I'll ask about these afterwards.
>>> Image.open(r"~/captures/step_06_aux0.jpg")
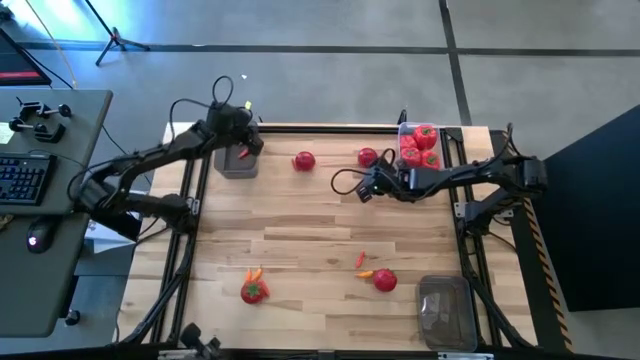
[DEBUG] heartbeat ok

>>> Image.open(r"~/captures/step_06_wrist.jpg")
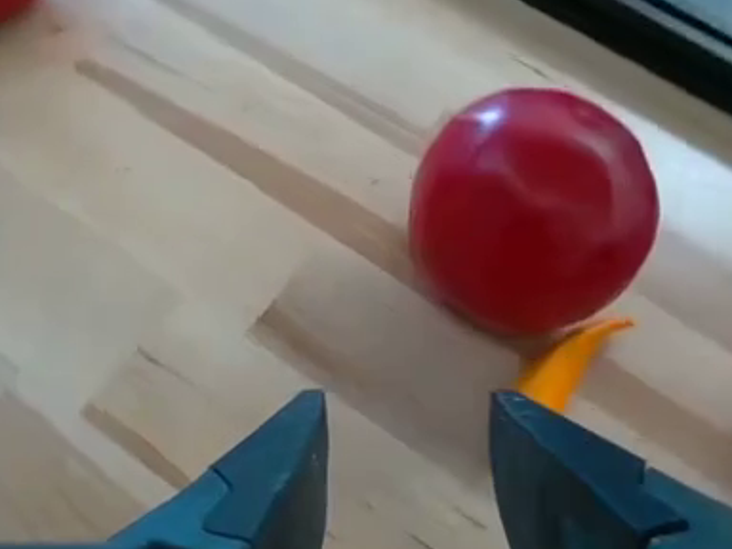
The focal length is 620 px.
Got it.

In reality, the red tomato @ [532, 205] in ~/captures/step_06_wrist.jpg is 6.5 centimetres wide.
